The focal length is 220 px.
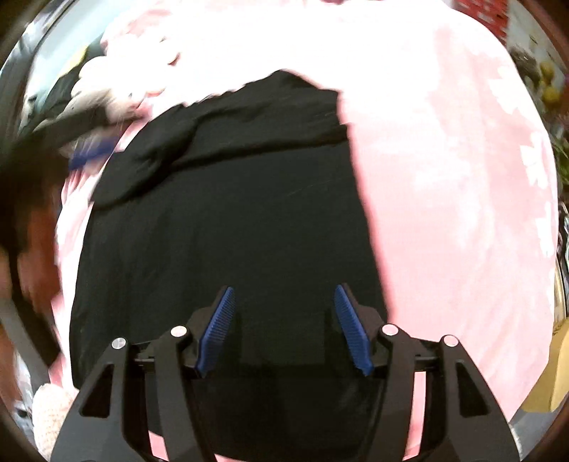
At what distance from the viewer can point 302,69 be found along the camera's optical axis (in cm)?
37.0

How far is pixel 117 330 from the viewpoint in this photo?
16.3cm

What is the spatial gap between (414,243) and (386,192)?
0.06 metres

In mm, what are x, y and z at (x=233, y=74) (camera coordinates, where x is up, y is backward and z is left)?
(381, -418, 127)

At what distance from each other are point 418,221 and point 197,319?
7.62 inches

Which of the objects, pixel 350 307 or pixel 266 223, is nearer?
pixel 350 307

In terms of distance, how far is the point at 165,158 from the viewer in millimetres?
247

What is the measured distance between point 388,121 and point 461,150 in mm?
125

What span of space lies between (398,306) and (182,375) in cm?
15.5

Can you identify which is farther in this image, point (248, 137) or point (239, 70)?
point (239, 70)

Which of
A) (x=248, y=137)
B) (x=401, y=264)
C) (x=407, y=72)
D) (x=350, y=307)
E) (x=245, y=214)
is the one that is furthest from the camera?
(x=407, y=72)

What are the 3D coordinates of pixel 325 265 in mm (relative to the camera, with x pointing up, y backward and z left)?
(-26, -169, -31)

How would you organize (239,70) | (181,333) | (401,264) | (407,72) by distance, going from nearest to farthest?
1. (181,333)
2. (401,264)
3. (407,72)
4. (239,70)

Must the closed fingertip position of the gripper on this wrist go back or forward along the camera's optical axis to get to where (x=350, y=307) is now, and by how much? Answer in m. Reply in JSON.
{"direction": "back", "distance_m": 0.035}

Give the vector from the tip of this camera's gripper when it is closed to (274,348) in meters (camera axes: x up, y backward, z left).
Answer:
(-0.048, -0.015, 0.009)

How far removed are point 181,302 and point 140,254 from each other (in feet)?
0.27

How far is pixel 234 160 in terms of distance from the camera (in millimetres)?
237

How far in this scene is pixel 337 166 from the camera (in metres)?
0.21

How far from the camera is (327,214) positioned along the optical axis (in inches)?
7.39

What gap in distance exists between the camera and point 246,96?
28.6cm

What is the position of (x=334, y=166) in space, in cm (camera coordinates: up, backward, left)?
(6.6, -21.0, -4.8)

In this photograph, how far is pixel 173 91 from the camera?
1.659 ft

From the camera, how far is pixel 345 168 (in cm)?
20.8

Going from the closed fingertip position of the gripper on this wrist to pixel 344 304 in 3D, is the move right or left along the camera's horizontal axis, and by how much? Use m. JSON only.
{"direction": "right", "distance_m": 0.028}

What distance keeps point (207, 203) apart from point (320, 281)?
0.449ft

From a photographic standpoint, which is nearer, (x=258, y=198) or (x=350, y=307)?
(x=350, y=307)

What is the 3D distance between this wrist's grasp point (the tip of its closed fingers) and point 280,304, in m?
0.04
